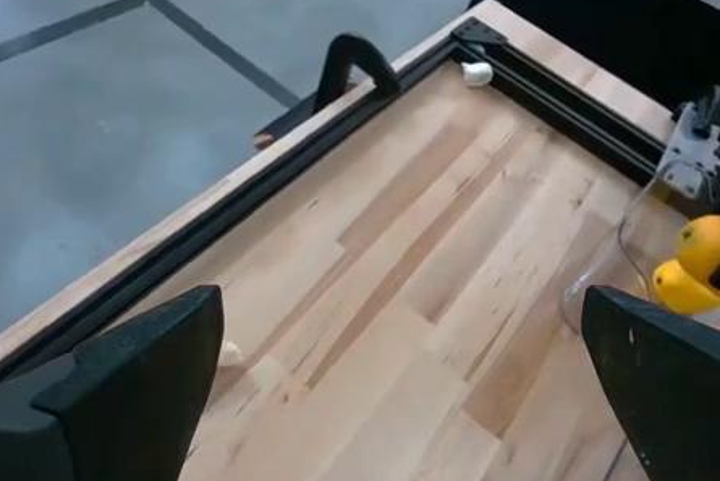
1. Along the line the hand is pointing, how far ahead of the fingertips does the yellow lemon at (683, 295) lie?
~28.4 centimetres
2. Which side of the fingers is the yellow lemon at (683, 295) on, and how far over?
right 25.3 centimetres
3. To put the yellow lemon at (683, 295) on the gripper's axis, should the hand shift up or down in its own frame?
down
